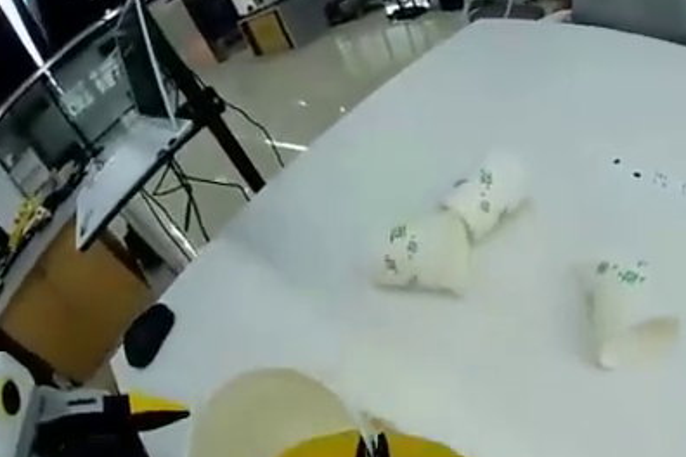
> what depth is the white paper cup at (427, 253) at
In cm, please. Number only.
30.8
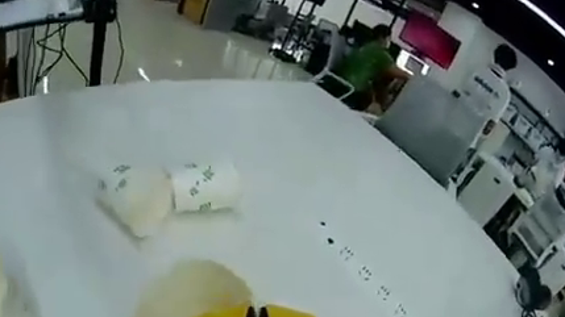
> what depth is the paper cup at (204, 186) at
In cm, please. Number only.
32.2
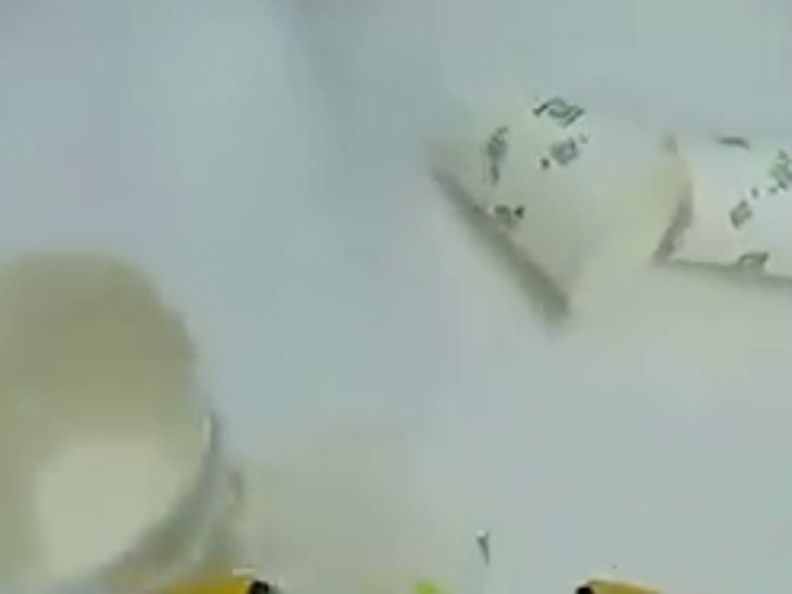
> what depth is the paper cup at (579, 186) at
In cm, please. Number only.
23.4
